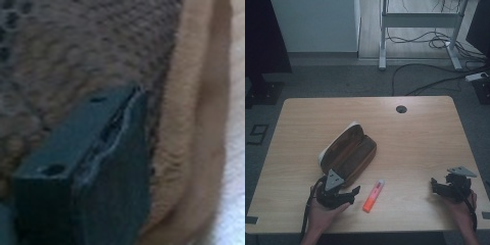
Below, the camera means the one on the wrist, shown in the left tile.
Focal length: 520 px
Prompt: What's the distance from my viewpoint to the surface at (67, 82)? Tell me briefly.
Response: That's 12.4 centimeters.

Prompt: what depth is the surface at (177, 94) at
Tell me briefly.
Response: Close to 13.1 centimeters.

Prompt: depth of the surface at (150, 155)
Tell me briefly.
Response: 10.8 centimeters from the camera.

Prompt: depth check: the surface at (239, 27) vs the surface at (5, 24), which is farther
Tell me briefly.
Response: The surface at (239, 27) is more distant.

